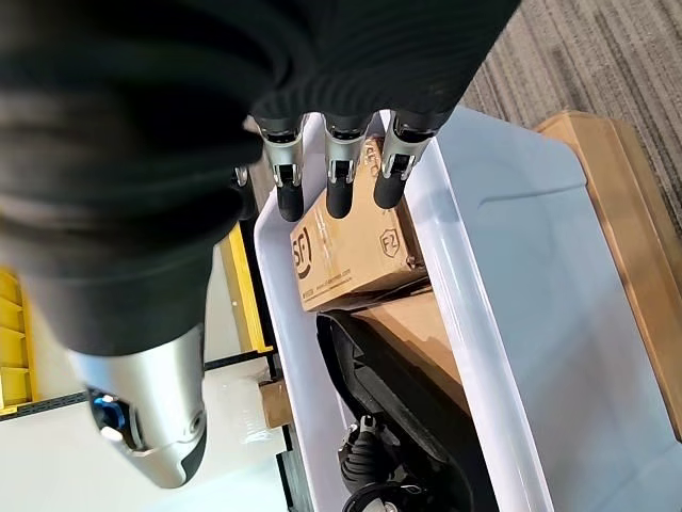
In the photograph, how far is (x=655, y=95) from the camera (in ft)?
1.394

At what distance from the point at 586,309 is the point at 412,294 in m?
0.151

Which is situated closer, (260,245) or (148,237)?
(148,237)

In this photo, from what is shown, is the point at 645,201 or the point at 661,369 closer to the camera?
the point at 661,369

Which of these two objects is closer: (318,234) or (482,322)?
(482,322)

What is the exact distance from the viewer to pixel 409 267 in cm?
29.8

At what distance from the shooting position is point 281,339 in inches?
21.18

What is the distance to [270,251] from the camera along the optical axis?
0.550 metres

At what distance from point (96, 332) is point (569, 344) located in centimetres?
31.6

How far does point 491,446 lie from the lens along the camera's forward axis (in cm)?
20.1

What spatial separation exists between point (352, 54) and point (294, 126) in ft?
0.200

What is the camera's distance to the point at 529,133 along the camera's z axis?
340 mm

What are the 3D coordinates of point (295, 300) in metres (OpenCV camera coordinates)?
(-0.048, 0.046, 0.550)

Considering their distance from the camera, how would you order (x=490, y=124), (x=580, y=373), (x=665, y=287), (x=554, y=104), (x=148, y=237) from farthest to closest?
(x=554, y=104) > (x=665, y=287) > (x=490, y=124) > (x=580, y=373) > (x=148, y=237)

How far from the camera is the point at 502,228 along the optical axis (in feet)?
0.861

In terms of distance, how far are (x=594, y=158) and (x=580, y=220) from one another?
10.0 centimetres

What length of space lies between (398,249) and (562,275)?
145mm

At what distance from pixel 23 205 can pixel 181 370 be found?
1.81 inches

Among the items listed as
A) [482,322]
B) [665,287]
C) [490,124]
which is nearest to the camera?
[482,322]

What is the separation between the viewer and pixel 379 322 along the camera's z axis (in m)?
0.395

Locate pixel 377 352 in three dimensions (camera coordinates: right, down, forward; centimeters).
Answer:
(5.7, 8.7, 36.4)

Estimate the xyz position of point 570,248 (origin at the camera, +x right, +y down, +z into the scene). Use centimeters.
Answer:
(23.1, -2.3, 32.0)

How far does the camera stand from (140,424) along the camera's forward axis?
8.2 centimetres
